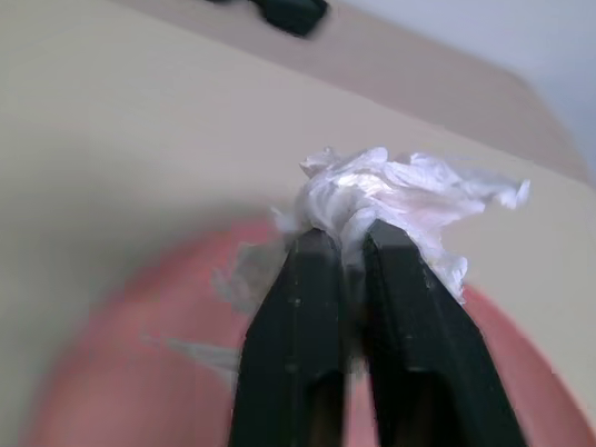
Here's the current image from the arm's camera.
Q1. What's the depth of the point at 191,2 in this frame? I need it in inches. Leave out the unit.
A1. 15.2

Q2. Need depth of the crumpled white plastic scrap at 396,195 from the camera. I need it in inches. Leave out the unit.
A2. 4.3

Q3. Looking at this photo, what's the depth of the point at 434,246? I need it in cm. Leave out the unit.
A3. 11.2

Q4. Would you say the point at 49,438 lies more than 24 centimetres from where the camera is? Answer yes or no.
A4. No

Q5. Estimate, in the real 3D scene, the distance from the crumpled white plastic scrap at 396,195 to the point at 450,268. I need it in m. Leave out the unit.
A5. 0.023

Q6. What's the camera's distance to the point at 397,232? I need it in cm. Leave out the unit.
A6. 8.4

